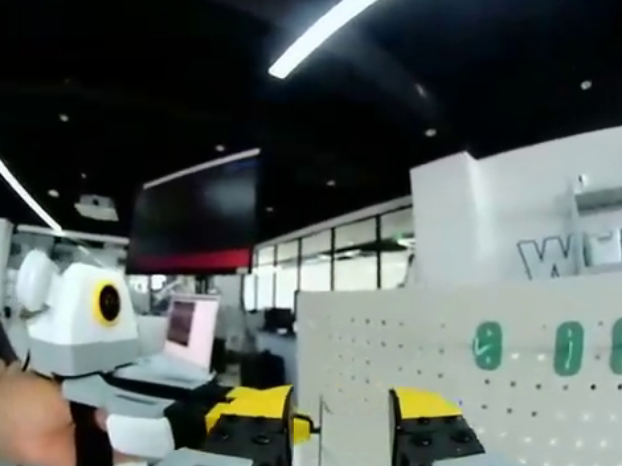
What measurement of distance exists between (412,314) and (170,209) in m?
0.83

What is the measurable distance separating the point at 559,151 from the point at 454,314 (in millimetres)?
2793

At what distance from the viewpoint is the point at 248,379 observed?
2.49m

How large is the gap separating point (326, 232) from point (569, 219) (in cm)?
385.2

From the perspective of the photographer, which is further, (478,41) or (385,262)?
(385,262)

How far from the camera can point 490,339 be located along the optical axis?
0.19 m

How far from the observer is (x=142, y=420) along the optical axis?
0.279 feet

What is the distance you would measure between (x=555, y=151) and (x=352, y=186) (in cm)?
250.8

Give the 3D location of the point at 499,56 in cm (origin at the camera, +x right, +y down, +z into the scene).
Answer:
(130.1, -134.8, 139.3)

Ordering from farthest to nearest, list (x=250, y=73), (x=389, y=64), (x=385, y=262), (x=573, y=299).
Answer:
(x=385, y=262), (x=250, y=73), (x=389, y=64), (x=573, y=299)

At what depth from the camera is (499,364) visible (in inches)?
7.09

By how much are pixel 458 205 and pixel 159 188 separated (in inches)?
99.07

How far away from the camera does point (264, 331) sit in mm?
2830

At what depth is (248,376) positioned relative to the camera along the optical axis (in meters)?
2.50

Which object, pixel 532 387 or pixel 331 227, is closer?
pixel 532 387

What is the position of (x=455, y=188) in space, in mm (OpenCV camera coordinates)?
(1429, -472, 2514)

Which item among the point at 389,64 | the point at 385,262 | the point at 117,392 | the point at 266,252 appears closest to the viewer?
the point at 117,392

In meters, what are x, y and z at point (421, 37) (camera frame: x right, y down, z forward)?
(0.713, -1.396, 1.501)

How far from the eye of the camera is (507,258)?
2144 mm

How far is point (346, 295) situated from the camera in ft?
1.18

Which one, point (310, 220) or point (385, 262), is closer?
point (385, 262)

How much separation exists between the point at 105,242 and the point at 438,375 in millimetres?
6272

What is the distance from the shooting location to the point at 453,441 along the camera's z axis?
2.28 inches
